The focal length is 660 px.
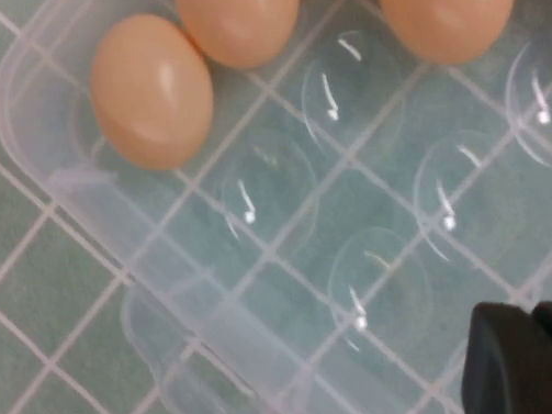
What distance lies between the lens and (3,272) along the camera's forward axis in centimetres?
27.4

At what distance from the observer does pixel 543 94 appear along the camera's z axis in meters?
0.233

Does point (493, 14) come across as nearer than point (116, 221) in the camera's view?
Yes

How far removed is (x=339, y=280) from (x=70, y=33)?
147mm

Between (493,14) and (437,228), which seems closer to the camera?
(493,14)

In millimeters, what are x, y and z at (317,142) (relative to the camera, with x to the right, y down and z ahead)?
(16, -24, 249)

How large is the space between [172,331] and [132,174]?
0.064 meters

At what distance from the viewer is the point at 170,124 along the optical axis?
0.221 meters

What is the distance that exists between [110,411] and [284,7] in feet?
0.553

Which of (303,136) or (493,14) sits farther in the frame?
(303,136)

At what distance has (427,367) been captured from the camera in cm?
24.1

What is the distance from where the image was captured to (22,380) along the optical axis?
0.888 ft

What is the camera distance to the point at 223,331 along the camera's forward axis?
25.6 centimetres

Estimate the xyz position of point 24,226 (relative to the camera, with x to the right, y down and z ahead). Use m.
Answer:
(-0.103, 0.008, 0.273)

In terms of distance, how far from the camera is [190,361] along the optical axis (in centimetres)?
25.7

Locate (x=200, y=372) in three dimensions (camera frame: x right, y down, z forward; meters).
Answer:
(-0.029, 0.064, 0.257)

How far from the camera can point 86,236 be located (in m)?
0.267

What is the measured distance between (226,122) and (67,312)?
0.328 ft

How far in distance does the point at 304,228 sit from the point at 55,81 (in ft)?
0.391

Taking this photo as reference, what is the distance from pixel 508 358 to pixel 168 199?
18.7cm

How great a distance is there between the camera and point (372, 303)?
24.4cm
